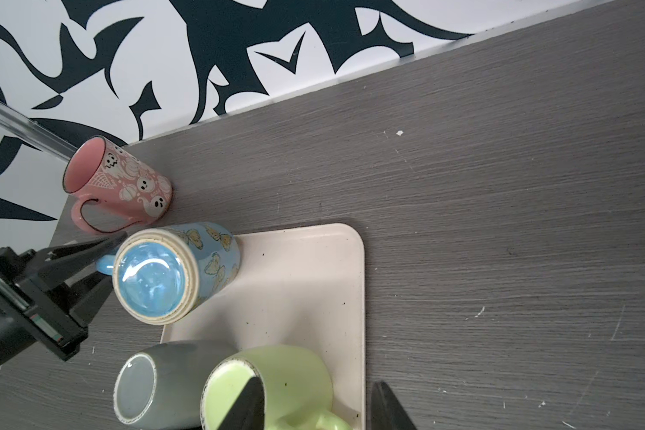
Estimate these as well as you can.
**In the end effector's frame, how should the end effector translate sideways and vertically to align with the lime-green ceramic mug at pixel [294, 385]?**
2.2 centimetres left, then 11.9 centimetres down

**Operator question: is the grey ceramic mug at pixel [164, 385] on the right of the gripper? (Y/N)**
N

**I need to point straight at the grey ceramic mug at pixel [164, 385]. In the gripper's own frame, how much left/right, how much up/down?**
13.6 centimetres left, then 13.7 centimetres down

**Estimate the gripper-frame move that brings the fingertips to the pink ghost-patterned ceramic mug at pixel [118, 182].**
28.7 centimetres left, then 4.0 centimetres down, then 32.7 centimetres forward

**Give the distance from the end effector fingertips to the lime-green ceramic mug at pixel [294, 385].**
15.2 centimetres

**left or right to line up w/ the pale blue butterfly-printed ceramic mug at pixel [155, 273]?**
Left

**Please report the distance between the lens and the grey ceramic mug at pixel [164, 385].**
25.1 centimetres

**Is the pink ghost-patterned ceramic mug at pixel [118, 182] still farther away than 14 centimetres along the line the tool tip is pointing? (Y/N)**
Y

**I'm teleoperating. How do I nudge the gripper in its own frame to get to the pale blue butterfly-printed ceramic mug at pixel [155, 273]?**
15.5 centimetres left, then 6.6 centimetres down, then 16.0 centimetres forward

